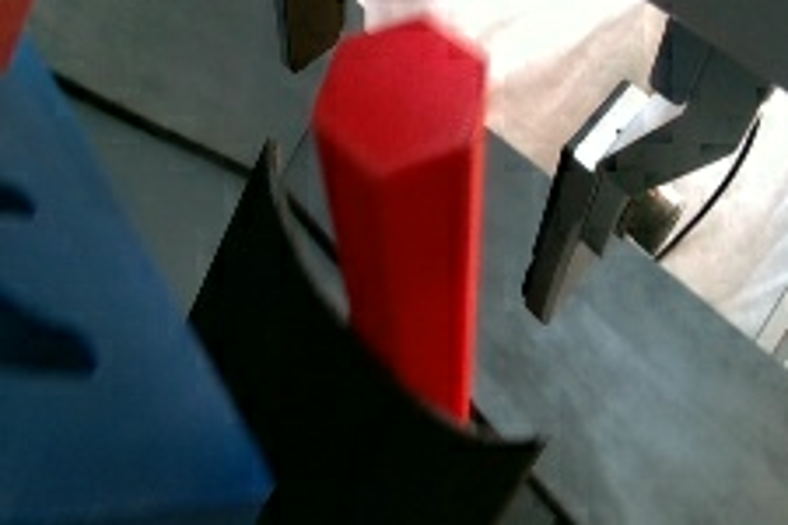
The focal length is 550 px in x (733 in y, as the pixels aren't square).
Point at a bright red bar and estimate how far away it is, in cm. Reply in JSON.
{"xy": [401, 113], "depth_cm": 11.8}
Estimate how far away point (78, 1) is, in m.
0.347
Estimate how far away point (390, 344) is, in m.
0.153
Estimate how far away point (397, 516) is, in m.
0.149
